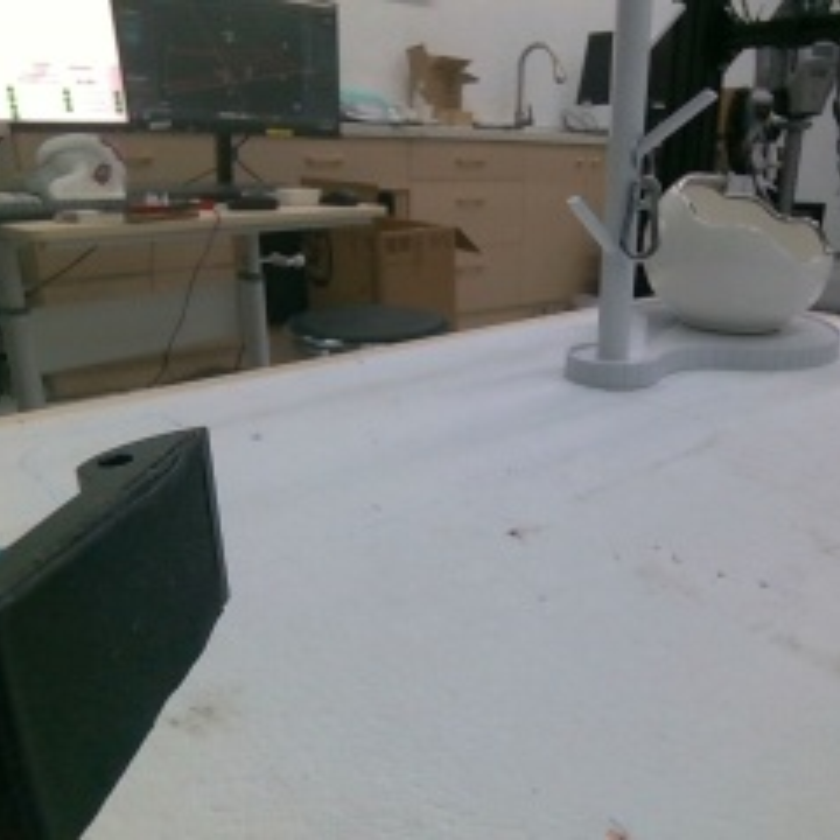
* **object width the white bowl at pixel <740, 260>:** 12.0 cm.
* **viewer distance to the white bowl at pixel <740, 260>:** 50.8 cm.
